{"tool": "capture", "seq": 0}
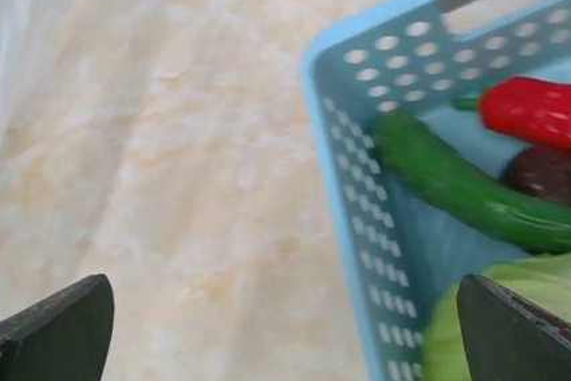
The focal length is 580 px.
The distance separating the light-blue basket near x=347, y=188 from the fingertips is 10.1 centimeters.
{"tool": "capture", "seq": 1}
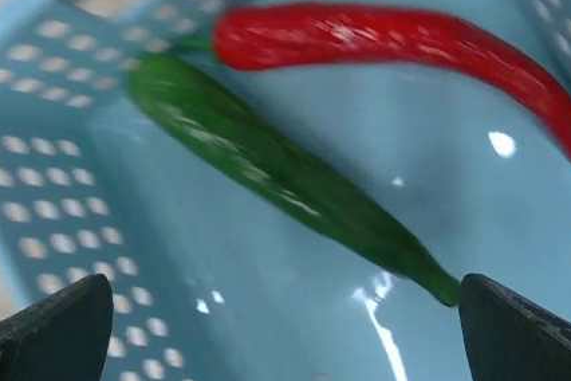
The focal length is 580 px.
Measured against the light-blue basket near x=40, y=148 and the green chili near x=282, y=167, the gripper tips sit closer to the green chili.
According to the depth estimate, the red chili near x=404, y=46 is 21.1 centimeters from the camera.
